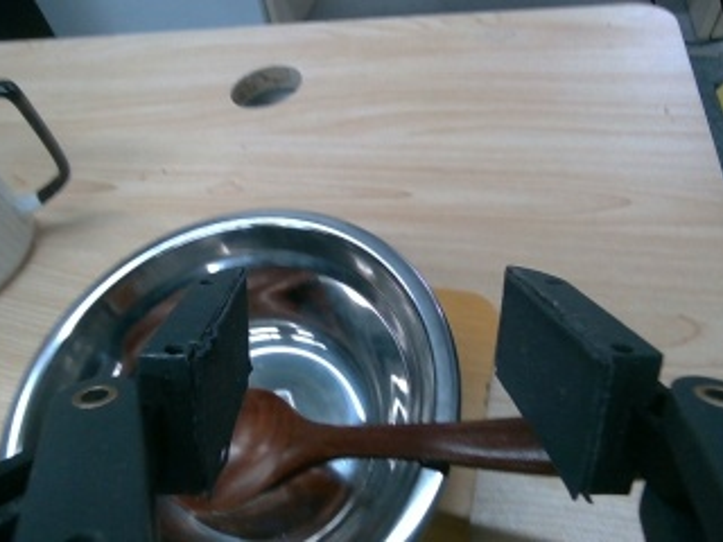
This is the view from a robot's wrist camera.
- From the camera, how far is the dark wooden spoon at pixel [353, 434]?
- Around 10.9 centimeters
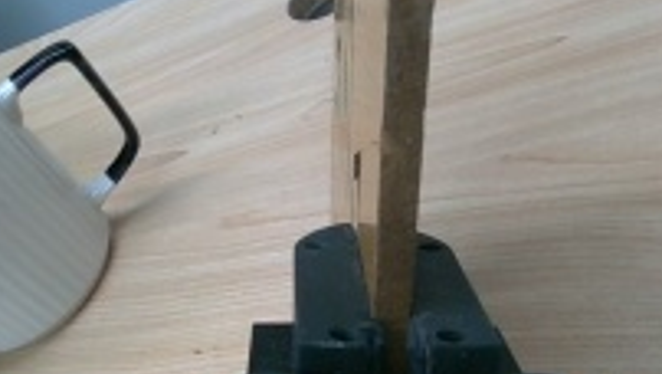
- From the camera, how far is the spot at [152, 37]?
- Around 44.9 centimeters
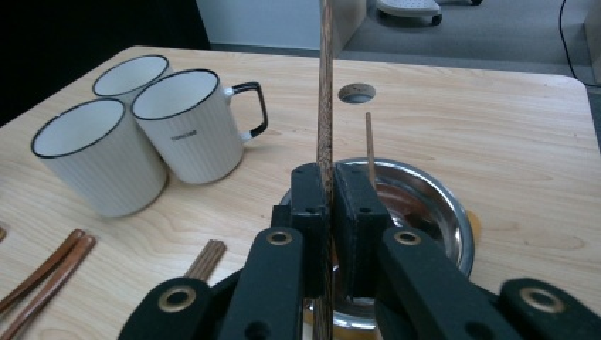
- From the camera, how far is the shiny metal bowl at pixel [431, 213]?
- Around 23.1 centimeters
